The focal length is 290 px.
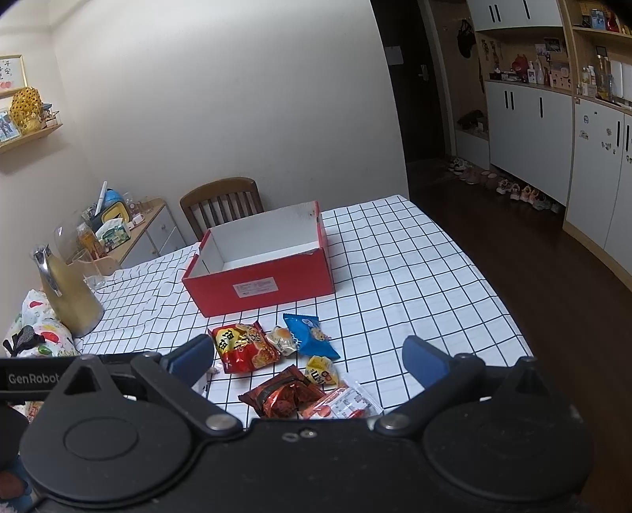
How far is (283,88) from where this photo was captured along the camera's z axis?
119.0 centimetres

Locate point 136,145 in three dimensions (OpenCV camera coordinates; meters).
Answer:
(-0.895, -0.636, 1.231)

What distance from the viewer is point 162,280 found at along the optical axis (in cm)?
78.3

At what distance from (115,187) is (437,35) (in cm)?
317.4

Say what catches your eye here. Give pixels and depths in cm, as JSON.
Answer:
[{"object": "blue bag", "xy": [310, 336], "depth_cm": 43.6}, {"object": "white-orange packet", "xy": [344, 405], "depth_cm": 34.3}, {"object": "small bun packet", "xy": [281, 340], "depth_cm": 45.6}, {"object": "red-yellow bag", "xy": [243, 347], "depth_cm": 44.6}, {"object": "dark red foil packet", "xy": [283, 397], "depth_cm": 35.2}, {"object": "gold jug", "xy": [69, 290], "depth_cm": 61.7}]

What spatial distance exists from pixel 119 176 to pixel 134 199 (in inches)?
6.30

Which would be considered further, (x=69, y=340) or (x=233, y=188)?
(x=233, y=188)

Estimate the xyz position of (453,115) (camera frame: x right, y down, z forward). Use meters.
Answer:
(1.554, -1.664, 2.595)

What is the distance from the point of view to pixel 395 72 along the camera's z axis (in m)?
2.48

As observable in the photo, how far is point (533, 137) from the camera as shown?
1.56 metres

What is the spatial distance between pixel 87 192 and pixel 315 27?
1.40 m

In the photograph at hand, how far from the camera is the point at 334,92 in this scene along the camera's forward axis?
4.009ft

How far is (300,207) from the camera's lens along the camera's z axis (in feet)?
2.24

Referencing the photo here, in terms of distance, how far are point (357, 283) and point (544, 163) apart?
2078mm

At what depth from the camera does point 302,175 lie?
1.45 meters

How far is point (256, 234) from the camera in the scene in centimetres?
72.0

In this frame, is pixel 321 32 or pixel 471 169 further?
pixel 471 169

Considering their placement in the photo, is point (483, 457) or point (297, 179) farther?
point (297, 179)
